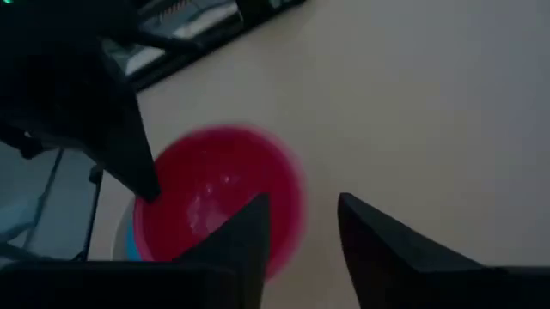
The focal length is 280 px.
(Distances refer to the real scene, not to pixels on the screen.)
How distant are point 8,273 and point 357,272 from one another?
80 millimetres

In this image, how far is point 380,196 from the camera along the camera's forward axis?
274 mm

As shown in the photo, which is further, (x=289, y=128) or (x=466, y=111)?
(x=289, y=128)

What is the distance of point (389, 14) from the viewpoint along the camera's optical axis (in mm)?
399

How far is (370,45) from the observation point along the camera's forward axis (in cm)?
38.3

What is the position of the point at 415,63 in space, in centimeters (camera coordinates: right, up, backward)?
(16.8, 11.4, -33.7)

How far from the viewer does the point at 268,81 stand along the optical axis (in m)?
0.434

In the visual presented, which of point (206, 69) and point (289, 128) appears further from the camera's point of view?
point (206, 69)

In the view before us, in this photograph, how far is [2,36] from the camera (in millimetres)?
103

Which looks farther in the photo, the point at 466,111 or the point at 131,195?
the point at 131,195

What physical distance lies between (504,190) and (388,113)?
0.434 ft

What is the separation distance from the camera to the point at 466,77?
30.1cm

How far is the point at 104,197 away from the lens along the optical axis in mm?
451

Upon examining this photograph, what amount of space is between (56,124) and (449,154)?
311 millimetres

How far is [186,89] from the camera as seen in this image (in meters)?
0.520

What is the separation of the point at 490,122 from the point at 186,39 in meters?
0.498

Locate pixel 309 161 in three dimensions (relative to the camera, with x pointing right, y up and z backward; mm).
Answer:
(38, -6, -329)

